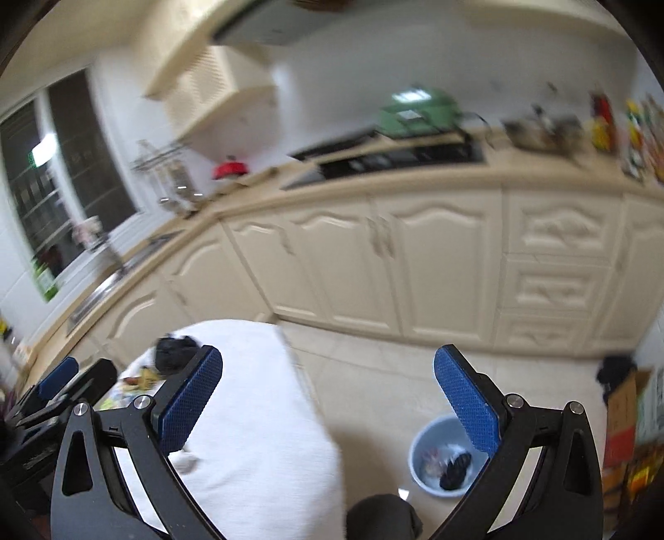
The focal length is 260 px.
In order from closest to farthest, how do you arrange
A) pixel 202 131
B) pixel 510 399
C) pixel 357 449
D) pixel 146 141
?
pixel 510 399
pixel 357 449
pixel 146 141
pixel 202 131

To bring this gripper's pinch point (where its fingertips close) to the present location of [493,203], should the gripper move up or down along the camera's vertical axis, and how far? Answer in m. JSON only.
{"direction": "up", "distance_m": 0.221}

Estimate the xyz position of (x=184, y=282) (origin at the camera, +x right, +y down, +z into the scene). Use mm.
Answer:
(-641, 44, 1038)

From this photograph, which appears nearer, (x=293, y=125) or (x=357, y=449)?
(x=357, y=449)

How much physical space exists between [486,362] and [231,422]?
1.027m

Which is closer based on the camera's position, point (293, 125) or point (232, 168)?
point (293, 125)

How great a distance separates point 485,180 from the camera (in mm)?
534

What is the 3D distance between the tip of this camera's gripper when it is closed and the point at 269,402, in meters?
0.239

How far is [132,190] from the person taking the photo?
121.8cm

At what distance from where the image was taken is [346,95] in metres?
1.030

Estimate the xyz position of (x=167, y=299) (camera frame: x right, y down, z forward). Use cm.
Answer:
(-69.5, 12.0, 97.5)

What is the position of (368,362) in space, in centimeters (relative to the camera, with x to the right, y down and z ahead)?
(20.0, 41.8, 112.6)

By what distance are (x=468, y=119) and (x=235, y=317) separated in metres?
1.489

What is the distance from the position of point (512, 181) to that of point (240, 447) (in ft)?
2.556

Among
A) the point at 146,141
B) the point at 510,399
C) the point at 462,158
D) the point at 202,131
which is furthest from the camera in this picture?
the point at 202,131

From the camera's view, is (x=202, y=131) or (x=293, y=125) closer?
(x=293, y=125)

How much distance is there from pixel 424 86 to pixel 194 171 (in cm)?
152.0

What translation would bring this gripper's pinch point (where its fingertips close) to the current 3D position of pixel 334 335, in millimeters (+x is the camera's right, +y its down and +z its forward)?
(47, 294, 1202)

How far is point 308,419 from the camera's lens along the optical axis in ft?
0.887

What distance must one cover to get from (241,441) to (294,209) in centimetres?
79.7

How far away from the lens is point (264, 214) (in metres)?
1.016

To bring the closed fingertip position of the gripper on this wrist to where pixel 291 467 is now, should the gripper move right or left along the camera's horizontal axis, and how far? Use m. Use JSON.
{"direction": "left", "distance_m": 0.039}

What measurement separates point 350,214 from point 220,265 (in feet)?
2.386

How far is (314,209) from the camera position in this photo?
883 millimetres

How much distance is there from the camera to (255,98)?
122.5cm

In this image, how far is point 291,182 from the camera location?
1.050m

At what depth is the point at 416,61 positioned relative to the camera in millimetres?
767
